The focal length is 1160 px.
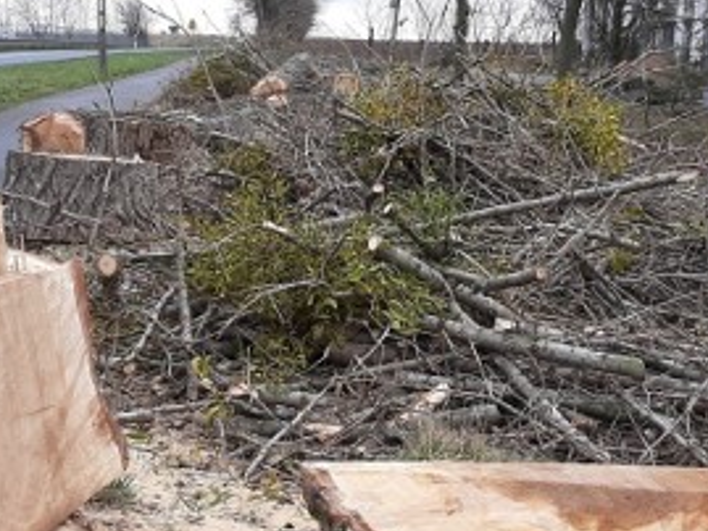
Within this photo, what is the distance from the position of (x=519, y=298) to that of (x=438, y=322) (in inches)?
20.6

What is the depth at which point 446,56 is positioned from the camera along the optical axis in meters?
7.14

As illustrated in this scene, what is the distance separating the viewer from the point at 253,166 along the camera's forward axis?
585cm

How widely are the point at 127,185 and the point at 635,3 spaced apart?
13751mm

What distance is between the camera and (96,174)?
672 cm

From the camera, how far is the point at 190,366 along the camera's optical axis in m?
4.64

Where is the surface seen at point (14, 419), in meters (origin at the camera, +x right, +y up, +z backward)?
(-0.80, -0.36, -2.64)

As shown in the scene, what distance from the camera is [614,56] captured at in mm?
18235

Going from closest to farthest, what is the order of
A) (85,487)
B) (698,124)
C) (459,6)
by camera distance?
(85,487) → (459,6) → (698,124)

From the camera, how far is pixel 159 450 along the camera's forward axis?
408 centimetres

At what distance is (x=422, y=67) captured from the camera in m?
6.50

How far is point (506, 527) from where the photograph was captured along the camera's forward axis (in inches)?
83.7

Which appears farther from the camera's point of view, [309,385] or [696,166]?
[696,166]

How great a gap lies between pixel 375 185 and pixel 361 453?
1.60 metres

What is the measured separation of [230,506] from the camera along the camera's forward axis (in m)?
3.57

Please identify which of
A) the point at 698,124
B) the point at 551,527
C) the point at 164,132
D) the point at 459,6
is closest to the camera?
the point at 551,527

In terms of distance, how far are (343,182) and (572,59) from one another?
11.7 meters

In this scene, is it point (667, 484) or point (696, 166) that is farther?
point (696, 166)

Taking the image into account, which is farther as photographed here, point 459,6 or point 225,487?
point 459,6

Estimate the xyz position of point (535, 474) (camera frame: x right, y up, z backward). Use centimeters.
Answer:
(36, -42, -230)

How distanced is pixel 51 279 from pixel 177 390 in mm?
1878

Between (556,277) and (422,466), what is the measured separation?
10.1 ft

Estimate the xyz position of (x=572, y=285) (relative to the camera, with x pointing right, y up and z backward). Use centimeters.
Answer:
(99, -10, -536)
